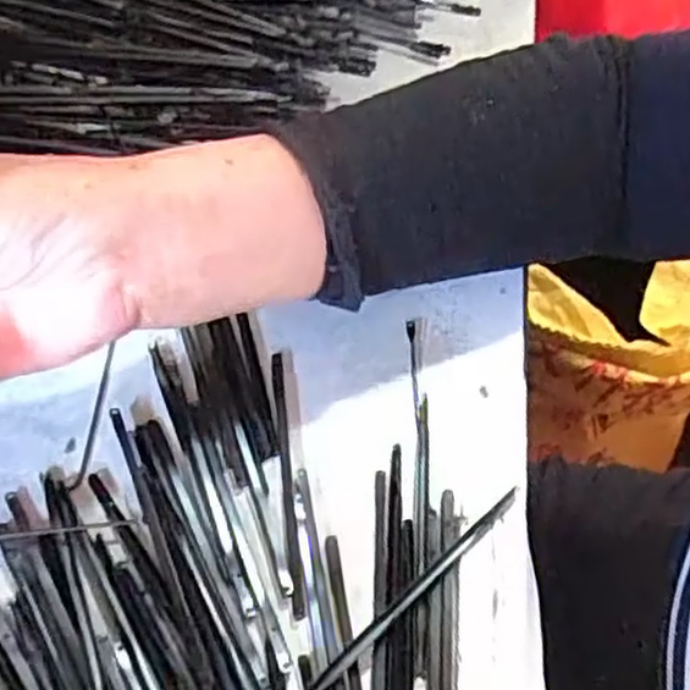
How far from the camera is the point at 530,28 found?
489mm

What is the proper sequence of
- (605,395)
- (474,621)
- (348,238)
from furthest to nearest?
(605,395) → (348,238) → (474,621)

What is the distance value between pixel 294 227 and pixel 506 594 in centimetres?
13.3

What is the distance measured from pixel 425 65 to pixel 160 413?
24.8cm

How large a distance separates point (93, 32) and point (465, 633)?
0.33 metres

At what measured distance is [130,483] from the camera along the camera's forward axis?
0.29m

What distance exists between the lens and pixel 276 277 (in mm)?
290

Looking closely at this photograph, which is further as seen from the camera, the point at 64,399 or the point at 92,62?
the point at 92,62

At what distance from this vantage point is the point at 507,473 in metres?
0.29

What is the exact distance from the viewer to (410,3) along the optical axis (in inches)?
18.86

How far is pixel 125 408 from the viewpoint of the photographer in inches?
12.22

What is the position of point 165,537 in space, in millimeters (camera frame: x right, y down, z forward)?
(-56, 61, 279)

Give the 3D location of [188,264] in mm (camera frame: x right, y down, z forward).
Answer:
(-48, -25, 272)

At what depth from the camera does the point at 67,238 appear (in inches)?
9.63

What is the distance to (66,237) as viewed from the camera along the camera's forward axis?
24.5cm

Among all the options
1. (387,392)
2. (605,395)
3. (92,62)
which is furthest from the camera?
(605,395)

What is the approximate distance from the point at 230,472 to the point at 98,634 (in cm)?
6.5

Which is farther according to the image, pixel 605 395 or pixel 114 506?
pixel 605 395

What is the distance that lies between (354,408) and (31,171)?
0.13 metres

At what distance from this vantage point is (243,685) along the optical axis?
0.25 metres

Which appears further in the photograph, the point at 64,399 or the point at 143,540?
the point at 64,399

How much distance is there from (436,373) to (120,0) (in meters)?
0.27

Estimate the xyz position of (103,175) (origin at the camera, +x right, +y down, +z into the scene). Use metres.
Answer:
(-0.070, -0.049, 0.255)
